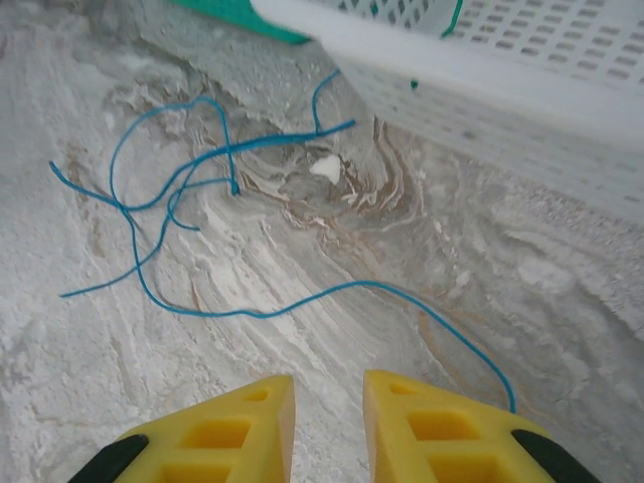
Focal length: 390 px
The lateral offset of the white basket at pixel (533,90) from the gripper fingertips is 0.058 meters right.
To be aimed dead at the teal basket at pixel (237,15), I should move in my camera view up.
In this camera frame, the fingers aim at the white basket at pixel (533,90) once they move up.
To line the gripper up with the teal basket at pixel (237,15), it needs to move 0.064 meters left.
